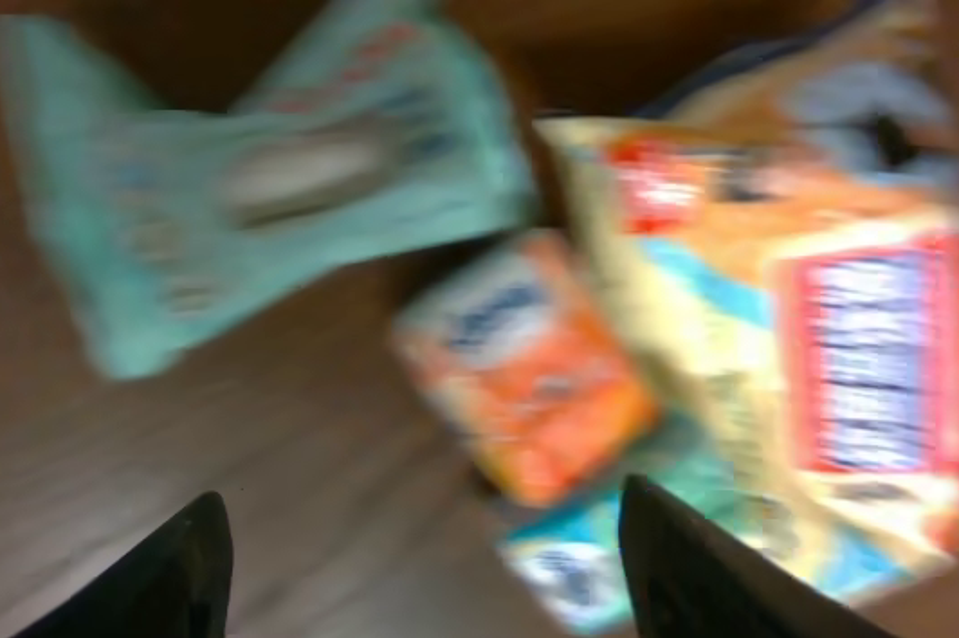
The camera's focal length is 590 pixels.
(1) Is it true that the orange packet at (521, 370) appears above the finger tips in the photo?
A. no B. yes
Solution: B
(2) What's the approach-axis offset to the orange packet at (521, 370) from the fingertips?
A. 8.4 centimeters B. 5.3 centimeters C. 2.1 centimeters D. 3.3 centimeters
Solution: A
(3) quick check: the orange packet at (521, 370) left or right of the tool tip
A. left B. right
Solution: B
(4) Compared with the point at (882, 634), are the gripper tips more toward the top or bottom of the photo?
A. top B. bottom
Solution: A
